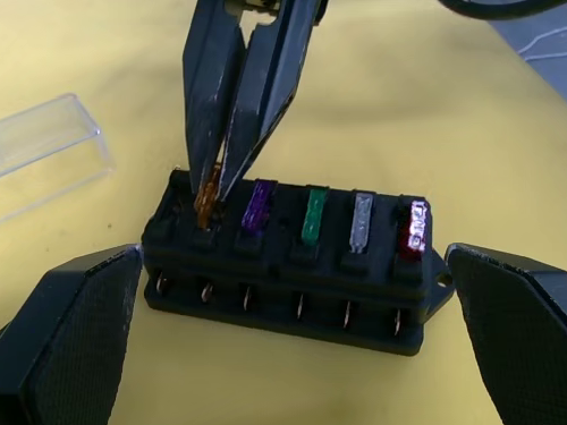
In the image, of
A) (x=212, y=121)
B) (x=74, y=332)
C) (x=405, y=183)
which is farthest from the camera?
(x=405, y=183)

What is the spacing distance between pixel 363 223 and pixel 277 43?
0.198ft

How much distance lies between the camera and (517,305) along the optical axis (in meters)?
0.078

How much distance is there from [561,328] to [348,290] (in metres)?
0.077

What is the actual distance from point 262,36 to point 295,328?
0.091 m

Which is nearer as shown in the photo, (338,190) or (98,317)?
(98,317)

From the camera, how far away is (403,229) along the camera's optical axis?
146 millimetres

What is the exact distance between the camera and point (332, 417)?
13.6cm

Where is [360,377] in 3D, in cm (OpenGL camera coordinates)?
(2.5, -5.4, -14.6)

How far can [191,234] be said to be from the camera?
147 millimetres

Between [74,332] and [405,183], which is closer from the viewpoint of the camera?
[74,332]

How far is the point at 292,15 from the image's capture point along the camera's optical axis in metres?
0.125

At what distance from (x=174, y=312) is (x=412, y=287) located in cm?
8.1

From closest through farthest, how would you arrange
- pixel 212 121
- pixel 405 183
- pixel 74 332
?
pixel 74 332 → pixel 212 121 → pixel 405 183

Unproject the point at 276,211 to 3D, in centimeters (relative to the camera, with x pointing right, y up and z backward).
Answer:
(-0.2, 0.0, -15.2)

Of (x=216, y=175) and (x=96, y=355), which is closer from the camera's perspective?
(x=96, y=355)

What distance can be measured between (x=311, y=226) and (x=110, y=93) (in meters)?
0.155

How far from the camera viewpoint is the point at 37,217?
18.4cm

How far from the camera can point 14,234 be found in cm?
17.8

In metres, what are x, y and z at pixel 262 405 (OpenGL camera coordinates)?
(-0.006, -0.060, -0.138)

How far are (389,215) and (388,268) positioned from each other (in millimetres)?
20

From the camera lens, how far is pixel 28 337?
0.197 ft

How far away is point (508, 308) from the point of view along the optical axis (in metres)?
0.081
